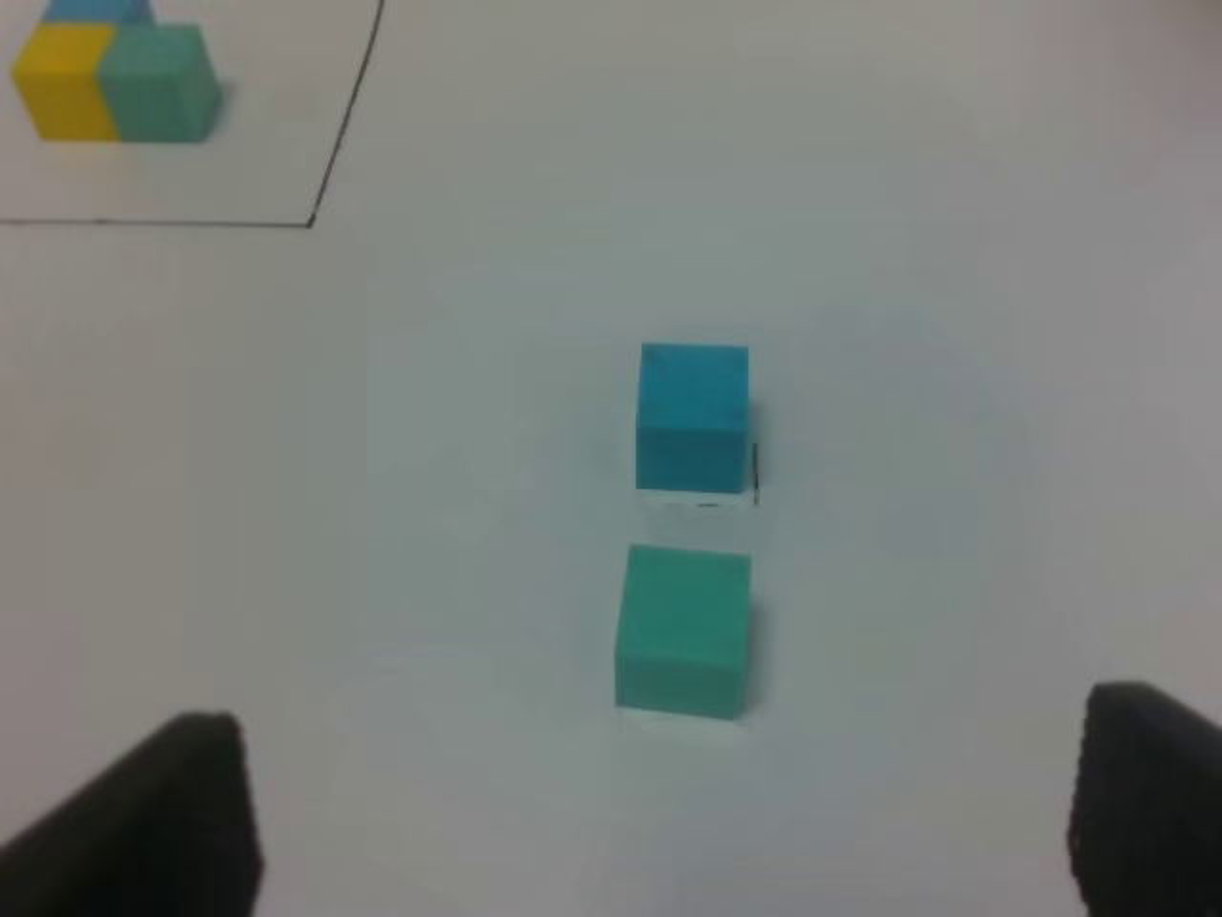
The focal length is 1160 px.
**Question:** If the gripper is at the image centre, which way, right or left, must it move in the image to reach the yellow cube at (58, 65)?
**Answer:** left

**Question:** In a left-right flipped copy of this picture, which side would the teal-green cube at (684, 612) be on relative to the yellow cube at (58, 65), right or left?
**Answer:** left

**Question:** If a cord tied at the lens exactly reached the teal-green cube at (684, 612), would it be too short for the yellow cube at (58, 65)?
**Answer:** yes

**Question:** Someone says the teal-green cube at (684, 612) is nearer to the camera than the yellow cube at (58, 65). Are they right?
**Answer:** yes

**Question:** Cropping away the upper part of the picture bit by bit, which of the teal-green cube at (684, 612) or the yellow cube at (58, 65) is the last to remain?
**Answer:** the teal-green cube

